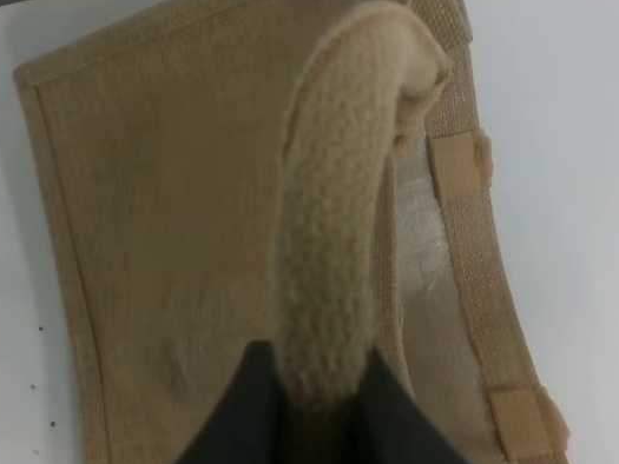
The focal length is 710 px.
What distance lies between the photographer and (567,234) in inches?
14.18

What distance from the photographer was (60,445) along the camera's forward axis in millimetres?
428

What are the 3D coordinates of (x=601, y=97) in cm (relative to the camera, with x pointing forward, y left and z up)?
(36.4, -14.5, 6.7)

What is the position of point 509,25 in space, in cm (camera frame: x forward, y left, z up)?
(36.8, -10.1, 10.5)

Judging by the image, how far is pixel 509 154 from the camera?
36.4 cm

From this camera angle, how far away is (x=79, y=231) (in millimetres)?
399

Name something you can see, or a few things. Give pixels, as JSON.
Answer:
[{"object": "handle", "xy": [343, 227]}]

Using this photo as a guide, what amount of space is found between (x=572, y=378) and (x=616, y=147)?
0.12 meters

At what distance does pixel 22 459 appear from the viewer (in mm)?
432

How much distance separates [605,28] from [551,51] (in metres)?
0.03

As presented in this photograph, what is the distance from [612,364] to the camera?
0.36 metres

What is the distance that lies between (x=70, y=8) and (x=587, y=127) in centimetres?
30.0

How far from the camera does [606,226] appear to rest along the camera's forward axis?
360mm

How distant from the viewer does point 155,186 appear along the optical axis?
38.1 cm

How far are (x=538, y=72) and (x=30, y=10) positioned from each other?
0.30m
